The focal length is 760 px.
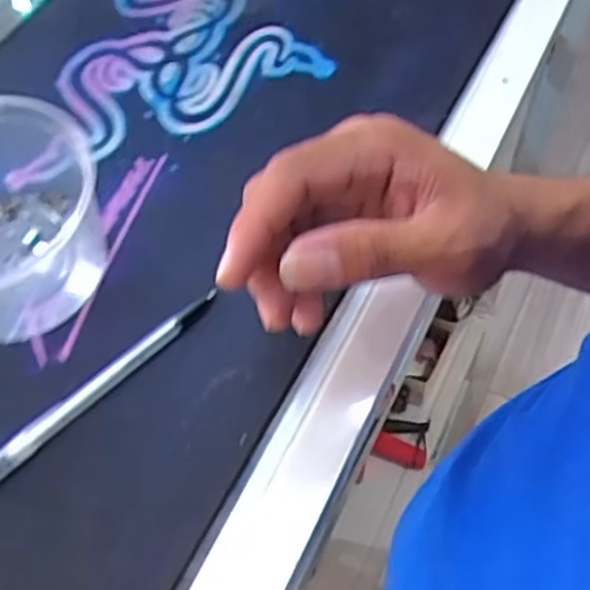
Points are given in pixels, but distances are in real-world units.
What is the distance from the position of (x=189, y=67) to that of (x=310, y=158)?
0.740ft

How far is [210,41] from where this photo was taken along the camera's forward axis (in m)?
0.496

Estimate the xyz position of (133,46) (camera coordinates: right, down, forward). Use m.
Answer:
(-0.104, -0.161, 0.494)

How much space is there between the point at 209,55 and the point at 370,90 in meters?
0.107

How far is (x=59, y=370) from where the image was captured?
38.6 centimetres

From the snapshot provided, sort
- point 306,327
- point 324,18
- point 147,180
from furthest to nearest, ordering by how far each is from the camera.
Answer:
point 324,18, point 147,180, point 306,327

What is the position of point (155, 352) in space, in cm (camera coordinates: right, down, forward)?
(-7.0, 2.9, 38.4)

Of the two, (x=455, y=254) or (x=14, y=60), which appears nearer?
(x=455, y=254)

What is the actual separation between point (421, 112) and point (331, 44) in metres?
0.077

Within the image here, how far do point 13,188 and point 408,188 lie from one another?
0.843ft

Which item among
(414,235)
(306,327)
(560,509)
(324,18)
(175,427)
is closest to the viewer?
(560,509)

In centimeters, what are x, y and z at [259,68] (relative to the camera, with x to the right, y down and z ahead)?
(-2.3, -14.7, 49.3)

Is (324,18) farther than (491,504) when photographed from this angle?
Yes

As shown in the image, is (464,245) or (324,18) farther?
(324,18)

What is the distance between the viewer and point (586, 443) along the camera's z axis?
24.8 centimetres

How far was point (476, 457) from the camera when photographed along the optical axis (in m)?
0.350

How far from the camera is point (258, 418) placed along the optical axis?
369 millimetres

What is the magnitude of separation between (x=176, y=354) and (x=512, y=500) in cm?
17.8

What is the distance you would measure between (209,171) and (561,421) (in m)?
0.265

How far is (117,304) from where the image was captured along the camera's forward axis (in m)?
0.417

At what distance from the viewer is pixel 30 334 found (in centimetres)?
39.5

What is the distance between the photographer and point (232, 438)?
1.197 feet

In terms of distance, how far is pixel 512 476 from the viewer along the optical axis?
0.299m
